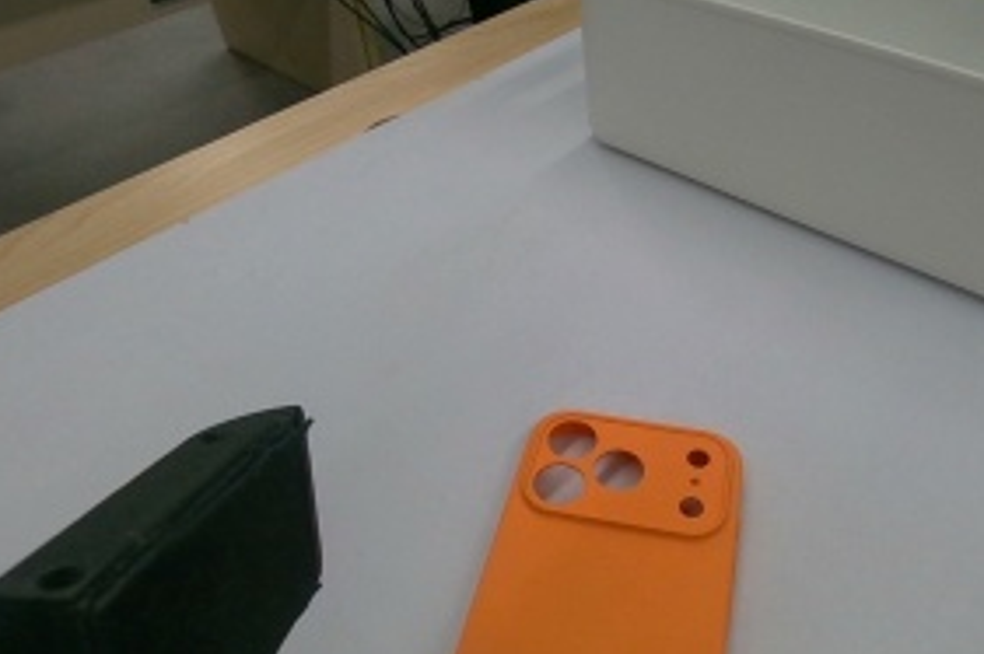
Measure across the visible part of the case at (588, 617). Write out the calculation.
True span ≈ 7.6 cm
Opposite edges: (469, 605), (727, 633)
Span in pixels = √((727 − 469)² + (633 − 605)²) = 260 px
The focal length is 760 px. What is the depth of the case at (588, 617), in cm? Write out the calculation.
Depth = focal length × true span / span in pixels = 760 × 7.6 / 260 = 22.2 cm
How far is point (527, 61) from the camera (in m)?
0.494
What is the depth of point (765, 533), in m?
0.254
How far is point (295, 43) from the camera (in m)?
1.676
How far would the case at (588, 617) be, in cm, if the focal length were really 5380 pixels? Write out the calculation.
Depth = focal length × true span / span in pixels = 5380 × 7.6 / 260 = 157.3 cm
